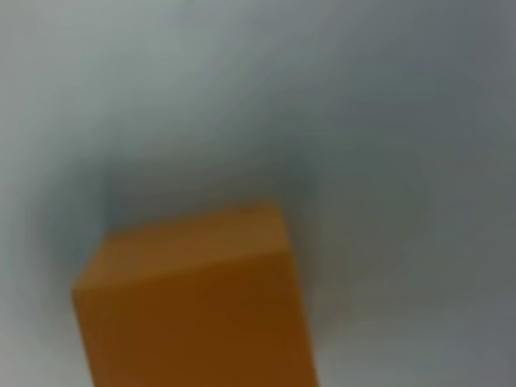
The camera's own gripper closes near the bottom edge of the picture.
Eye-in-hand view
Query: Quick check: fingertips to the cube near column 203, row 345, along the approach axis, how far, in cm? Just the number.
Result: 0.8
